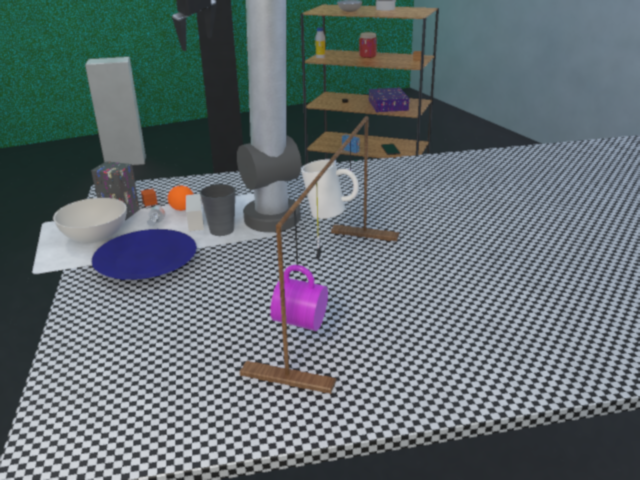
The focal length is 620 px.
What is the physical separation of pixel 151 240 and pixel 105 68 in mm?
2820

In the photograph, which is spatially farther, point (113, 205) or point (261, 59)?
point (113, 205)

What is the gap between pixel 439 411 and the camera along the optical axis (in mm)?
960

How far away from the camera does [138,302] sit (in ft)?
4.081

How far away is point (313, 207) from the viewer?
116.8 centimetres

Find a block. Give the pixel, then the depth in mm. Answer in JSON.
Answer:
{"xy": [194, 212], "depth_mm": 1491}

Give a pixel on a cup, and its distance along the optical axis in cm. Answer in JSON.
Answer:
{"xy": [219, 208], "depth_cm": 144.1}

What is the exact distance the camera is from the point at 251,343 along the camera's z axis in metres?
1.120

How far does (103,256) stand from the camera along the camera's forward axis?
138.3cm

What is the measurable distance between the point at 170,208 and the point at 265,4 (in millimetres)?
616

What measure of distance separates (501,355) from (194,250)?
0.694 m

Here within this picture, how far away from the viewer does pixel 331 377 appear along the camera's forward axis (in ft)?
3.336

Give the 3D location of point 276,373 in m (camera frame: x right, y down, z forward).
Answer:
(-0.072, 0.221, 1.028)

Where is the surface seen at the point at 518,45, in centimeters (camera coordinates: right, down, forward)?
(141.4, -138.6, 441.7)

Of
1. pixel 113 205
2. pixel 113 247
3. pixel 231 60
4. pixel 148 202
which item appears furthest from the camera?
pixel 231 60

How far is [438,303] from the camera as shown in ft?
3.998

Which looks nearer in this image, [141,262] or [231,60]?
[141,262]

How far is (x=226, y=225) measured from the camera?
147.4cm

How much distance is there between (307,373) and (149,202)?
0.818 m
